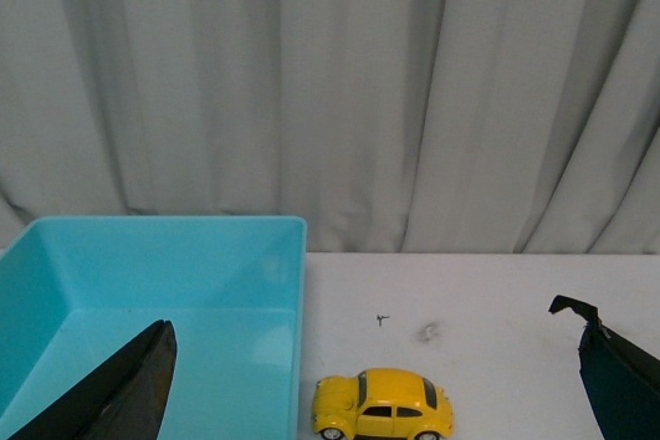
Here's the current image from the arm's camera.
**Give the straight-line distance between the toy at <385, 404> and the tool tip. Measure in centimeters. Tell me briefly.**
27.5 centimeters.

**Am I, at my fingertips, closer than 70 centimeters to the turquoise bin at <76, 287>?**
yep

